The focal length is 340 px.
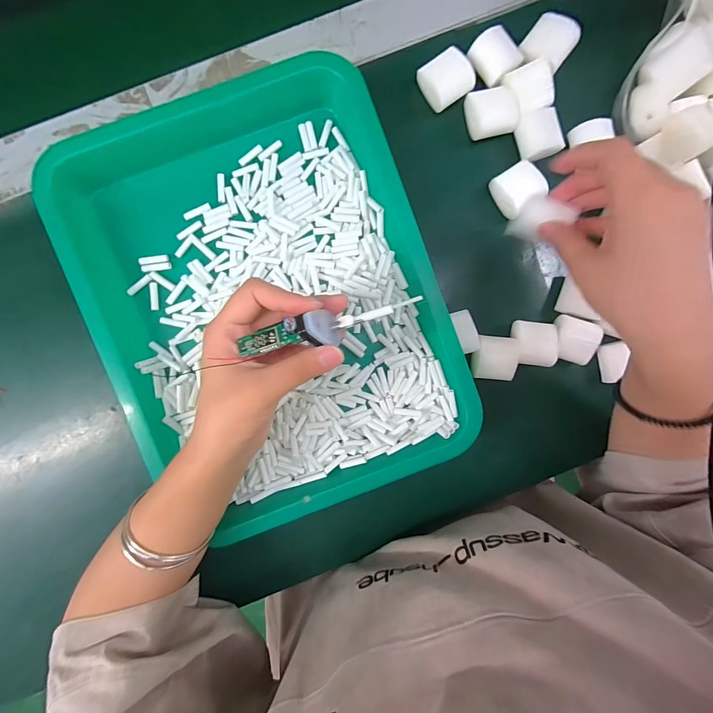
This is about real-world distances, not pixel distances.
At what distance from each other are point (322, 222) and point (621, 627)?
0.316 metres

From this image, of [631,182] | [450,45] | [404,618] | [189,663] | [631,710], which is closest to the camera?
[631,710]

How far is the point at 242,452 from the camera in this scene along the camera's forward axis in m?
0.206

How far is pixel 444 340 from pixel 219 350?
0.167m

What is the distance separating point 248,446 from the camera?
0.676ft

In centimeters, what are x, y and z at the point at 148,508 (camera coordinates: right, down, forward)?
(-13.5, 9.8, 22.2)

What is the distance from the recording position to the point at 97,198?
0.273 m

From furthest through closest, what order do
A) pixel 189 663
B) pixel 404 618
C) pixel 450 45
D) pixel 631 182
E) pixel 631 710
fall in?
pixel 450 45
pixel 189 663
pixel 404 618
pixel 631 182
pixel 631 710

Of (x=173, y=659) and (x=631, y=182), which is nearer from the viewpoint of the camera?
(x=631, y=182)

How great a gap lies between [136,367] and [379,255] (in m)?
0.213

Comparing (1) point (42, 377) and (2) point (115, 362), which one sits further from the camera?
(1) point (42, 377)

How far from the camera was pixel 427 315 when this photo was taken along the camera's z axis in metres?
0.279

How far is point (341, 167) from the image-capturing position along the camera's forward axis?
0.283 meters

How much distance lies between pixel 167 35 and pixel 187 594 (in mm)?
755

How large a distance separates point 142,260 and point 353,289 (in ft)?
0.575

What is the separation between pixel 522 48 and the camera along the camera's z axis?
0.931ft

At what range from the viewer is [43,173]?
251mm

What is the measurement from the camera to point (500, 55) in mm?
280

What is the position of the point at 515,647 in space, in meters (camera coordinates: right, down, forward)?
(0.084, 0.154, 0.181)

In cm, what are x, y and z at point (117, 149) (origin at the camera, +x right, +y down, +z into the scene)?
(-18.4, -16.0, 26.4)

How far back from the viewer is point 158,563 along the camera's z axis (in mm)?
226

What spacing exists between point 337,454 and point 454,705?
16.2cm

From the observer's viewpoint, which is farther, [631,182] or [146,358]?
[146,358]
